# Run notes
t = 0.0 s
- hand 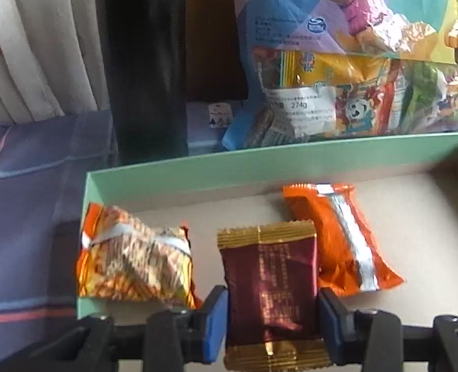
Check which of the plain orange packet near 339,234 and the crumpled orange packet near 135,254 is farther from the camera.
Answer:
the plain orange packet
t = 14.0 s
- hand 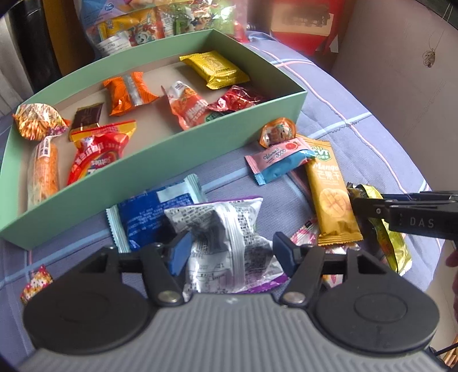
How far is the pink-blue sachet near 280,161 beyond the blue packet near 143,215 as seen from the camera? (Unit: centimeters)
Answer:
4.1 cm
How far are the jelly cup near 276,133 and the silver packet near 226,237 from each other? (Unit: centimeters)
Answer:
14.1 cm
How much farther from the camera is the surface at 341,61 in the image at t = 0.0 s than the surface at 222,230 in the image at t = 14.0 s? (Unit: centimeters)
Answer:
16.5 cm
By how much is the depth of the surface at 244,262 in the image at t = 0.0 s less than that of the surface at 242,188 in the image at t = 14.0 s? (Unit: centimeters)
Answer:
7.4 cm
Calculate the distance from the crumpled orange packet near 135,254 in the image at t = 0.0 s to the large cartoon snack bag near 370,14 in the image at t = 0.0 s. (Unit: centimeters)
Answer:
27.2 cm
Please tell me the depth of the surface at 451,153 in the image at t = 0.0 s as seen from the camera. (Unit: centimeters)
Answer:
33.4 cm
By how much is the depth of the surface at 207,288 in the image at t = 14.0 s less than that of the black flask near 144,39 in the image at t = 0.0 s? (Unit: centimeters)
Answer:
9.3 cm
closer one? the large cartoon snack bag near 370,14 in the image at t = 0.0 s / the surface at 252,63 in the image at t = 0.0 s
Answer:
the large cartoon snack bag near 370,14 in the image at t = 0.0 s
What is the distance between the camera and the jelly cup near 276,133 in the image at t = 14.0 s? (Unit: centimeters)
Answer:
23.1 cm
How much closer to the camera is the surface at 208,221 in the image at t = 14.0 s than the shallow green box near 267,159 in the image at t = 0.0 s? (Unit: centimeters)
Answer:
15.2 cm
